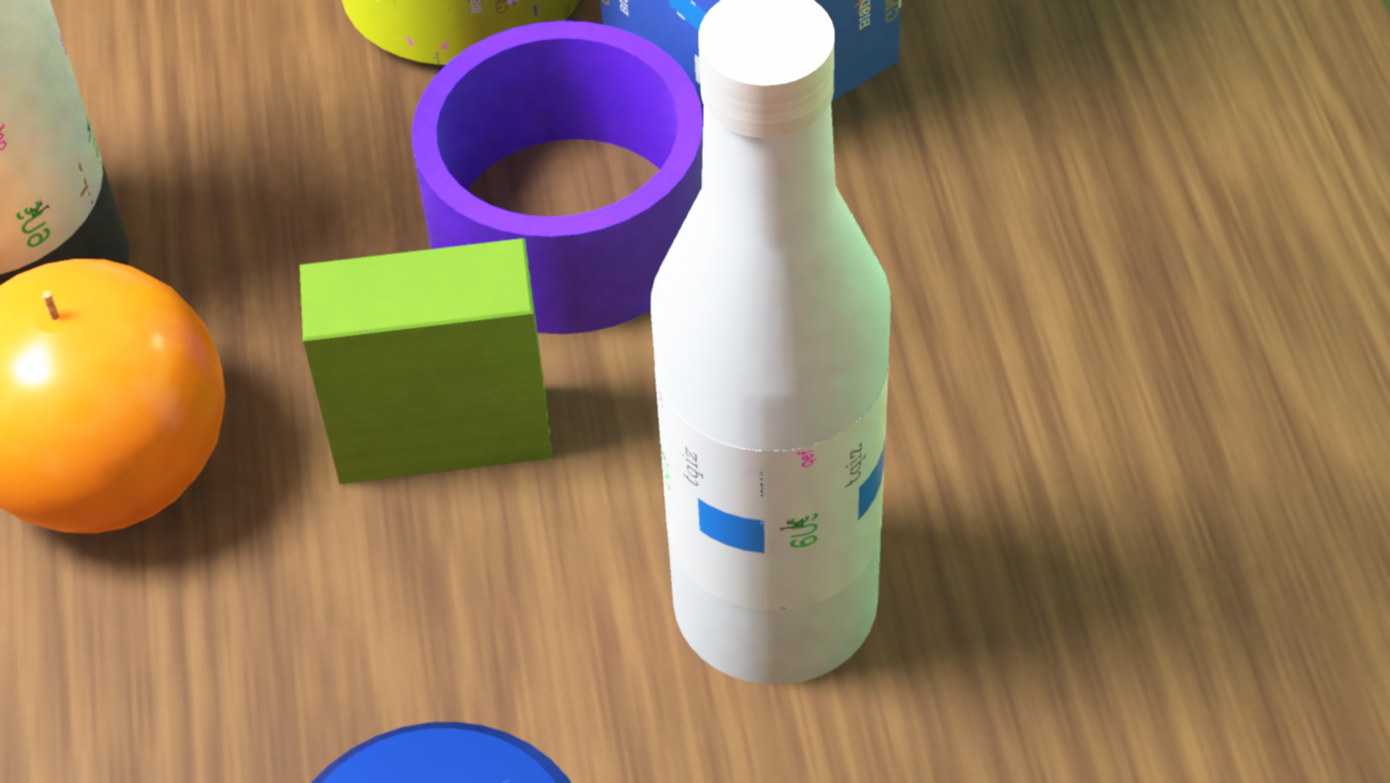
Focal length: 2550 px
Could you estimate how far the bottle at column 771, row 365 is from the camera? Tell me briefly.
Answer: 0.62 meters or so.
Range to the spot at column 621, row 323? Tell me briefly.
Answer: Close to 0.81 meters.
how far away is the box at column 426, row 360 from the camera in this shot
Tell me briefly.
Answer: 0.73 meters, roughly.
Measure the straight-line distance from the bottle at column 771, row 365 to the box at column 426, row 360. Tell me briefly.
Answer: About 0.15 meters.
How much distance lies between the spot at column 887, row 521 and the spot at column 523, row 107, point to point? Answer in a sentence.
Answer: The distance is about 0.19 meters.
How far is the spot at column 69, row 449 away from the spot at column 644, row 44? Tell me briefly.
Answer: Close to 0.23 meters.
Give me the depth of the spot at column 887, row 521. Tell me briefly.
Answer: About 0.76 meters from the camera.
